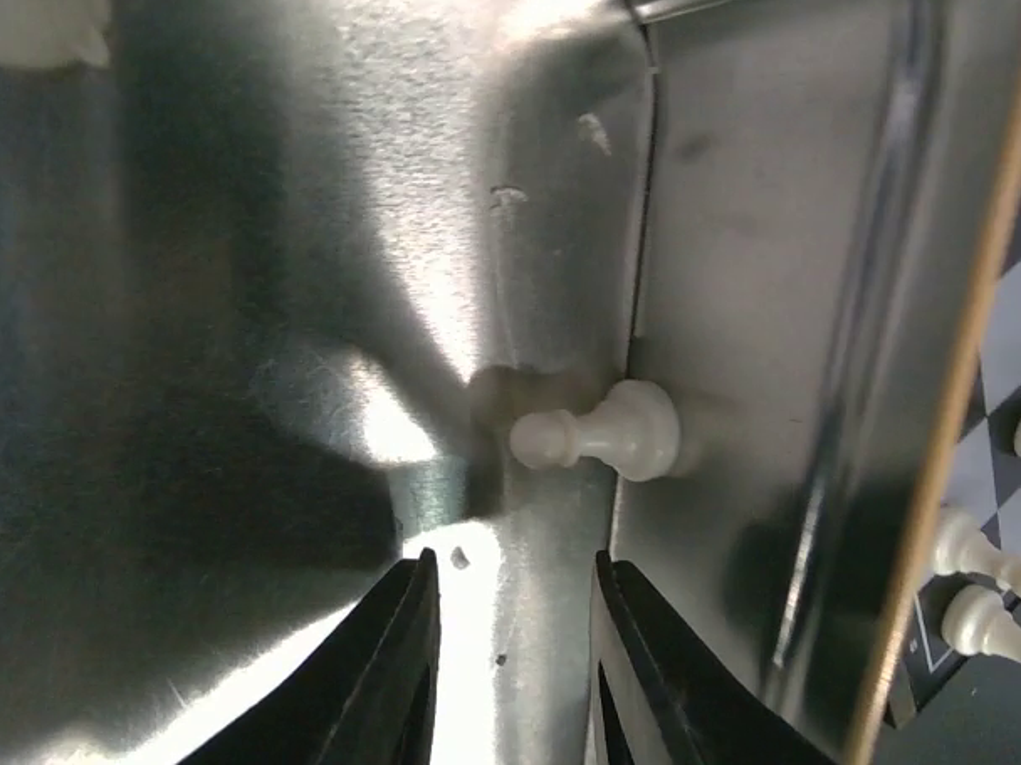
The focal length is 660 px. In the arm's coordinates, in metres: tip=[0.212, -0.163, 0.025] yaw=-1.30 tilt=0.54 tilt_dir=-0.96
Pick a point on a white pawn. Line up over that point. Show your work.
White pawn: at (978, 626)
Going straight down, the gripper lands at: (474, 547)
Error right in the picture ≈ 0.129 m
Error up in the picture ≈ -0.049 m
Picture right, in the arm's axes = (cos(yaw), sin(yaw)) = (cos(-1.30), sin(-1.30)) = (0.267, -0.964)
Picture up, in the arm's axes = (-sin(yaw), cos(yaw)) = (0.964, 0.267)
Move = error right · picture right + error up · picture up = 0.129 · (0.267, -0.964) + (-0.049) · (0.964, 0.267) = (-0.013, -0.137) m
Target = tip + move = (0.212, -0.163) + (-0.013, -0.137) = (0.199, -0.300) m
Length of the move = √((-0.013)² + (-0.137)²) = 0.138 m
Already lined up (within 0.02 m)? 0.138 ≥ 0.02, so no
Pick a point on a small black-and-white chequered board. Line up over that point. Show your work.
Small black-and-white chequered board: at (998, 487)
Going straight down, the gripper lands at: (474, 547)
Error right in the picture ≈ 0.136 m
Error up in the picture ≈ -0.015 m (measured in the arm's xy plane; from this camera angle, the point appears above the landing spot)
Picture right, in the arm's axes = (cos(yaw), sin(yaw)) = (cos(-1.30), sin(-1.30)) = (0.267, -0.964)
Picture up, in the arm's axes = (-sin(yaw), cos(yaw)) = (0.964, 0.267)
Move = error right · picture right + error up · picture up = 0.136 · (0.267, -0.964) + (-0.015) · (0.964, 0.267) = (0.022, -0.135) m
Target = tip + move = (0.212, -0.163) + (0.022, -0.135) = (0.234, -0.298) m
Length of the move = √(0.022² + (-0.135)²) = 0.137 m
Already lined up (within 0.02 m)? 0.137 ≥ 0.02, so no
